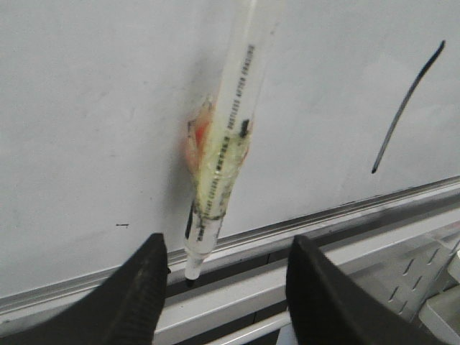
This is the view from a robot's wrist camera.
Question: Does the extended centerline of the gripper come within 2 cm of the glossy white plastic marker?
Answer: no

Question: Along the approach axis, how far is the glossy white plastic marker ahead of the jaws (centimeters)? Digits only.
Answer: 2.5

